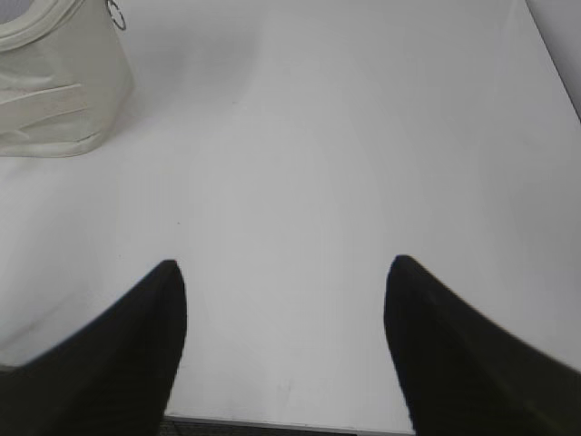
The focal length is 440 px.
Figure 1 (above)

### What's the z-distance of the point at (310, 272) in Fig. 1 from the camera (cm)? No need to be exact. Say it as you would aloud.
thirty-five centimetres

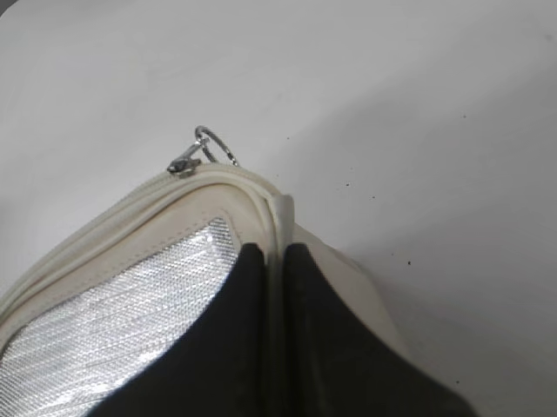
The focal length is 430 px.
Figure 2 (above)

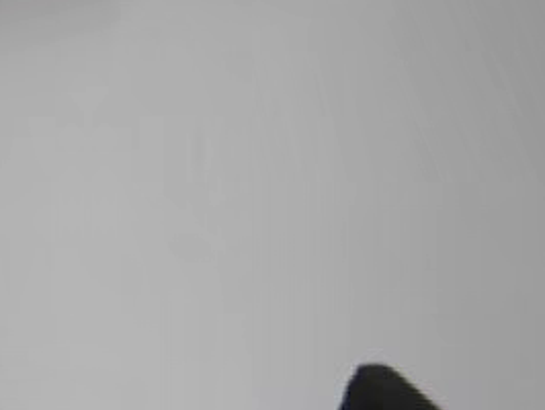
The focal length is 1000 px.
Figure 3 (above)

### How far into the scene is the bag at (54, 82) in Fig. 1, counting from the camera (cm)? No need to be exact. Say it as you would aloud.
thirty-five centimetres

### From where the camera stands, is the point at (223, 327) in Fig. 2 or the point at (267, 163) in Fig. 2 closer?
the point at (223, 327) in Fig. 2

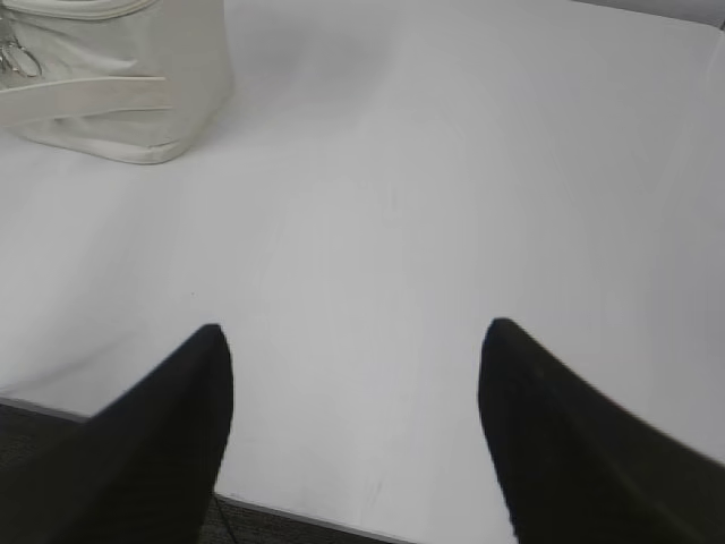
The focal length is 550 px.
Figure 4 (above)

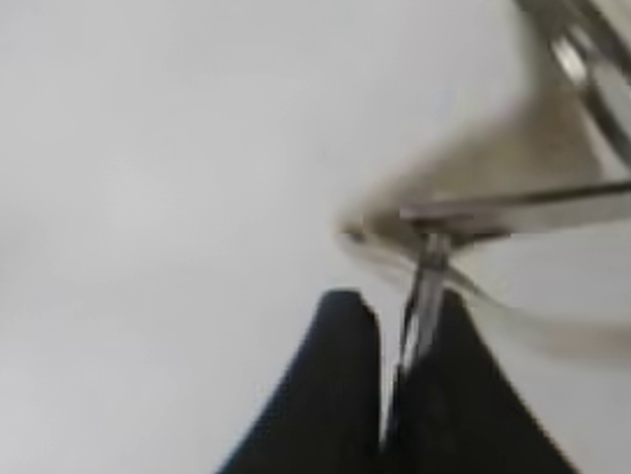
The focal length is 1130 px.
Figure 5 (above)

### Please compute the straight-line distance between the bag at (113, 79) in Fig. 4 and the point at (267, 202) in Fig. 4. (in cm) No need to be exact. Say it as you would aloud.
thirteen centimetres

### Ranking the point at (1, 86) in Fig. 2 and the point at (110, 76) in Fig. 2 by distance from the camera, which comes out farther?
the point at (1, 86) in Fig. 2

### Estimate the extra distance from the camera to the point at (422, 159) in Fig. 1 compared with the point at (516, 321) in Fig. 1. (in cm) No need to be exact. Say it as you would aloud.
ten centimetres

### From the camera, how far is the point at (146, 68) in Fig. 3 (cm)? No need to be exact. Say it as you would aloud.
forty-five centimetres

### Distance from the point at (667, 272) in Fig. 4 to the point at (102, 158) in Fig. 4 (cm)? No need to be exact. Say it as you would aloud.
forty-two centimetres

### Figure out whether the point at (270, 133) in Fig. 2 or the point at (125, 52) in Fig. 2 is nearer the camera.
the point at (270, 133) in Fig. 2

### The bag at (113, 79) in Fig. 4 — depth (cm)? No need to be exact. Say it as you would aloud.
thirty-seven centimetres

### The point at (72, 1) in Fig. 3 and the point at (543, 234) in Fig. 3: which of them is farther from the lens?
the point at (72, 1) in Fig. 3

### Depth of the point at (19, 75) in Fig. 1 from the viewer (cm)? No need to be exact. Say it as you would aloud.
thirty-four centimetres

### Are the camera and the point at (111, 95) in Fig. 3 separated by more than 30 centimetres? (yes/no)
yes

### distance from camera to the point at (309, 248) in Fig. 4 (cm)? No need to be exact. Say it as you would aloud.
thirty-nine centimetres

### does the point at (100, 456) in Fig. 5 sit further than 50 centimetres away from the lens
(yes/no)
no

